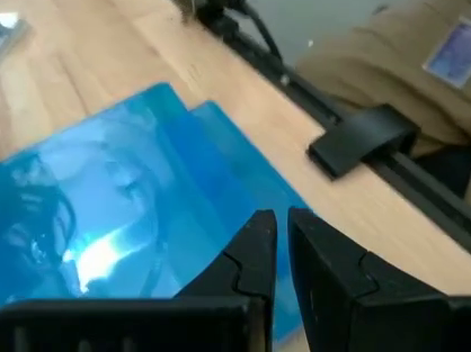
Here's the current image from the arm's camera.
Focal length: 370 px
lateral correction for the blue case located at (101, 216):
left
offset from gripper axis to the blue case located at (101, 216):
77 mm to the left, 31 mm down
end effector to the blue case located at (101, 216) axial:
54 mm
